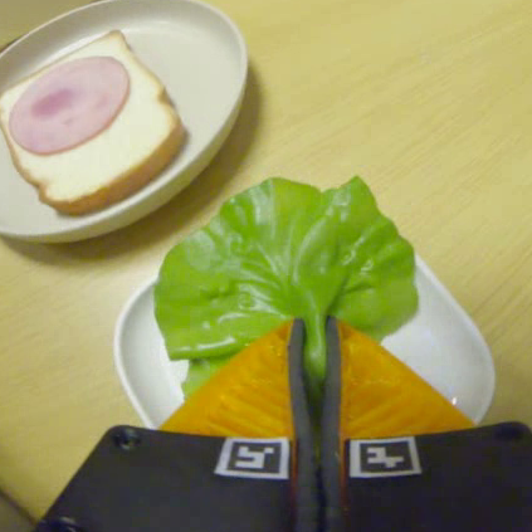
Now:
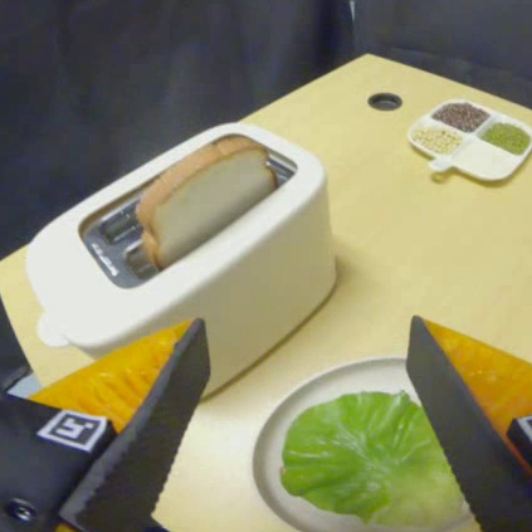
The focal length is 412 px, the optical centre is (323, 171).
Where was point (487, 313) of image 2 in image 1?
[297, 17]
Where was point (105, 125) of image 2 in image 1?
out of view
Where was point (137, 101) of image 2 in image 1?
out of view
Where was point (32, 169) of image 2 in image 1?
out of view
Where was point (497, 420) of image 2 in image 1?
on the gripper
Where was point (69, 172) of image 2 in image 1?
out of view
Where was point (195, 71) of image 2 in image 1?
out of view
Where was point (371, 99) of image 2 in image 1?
out of view
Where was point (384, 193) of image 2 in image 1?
out of view
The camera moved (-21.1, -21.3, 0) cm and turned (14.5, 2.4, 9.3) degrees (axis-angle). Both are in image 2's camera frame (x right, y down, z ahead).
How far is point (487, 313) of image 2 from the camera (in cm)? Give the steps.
Same point in image 1: (297, 17)
Lens distortion: too large to triangulate
Depth ≈ 35.2 cm
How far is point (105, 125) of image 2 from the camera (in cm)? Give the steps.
Same point in image 1: out of view, so can't triangulate
Depth ≈ 69.6 cm
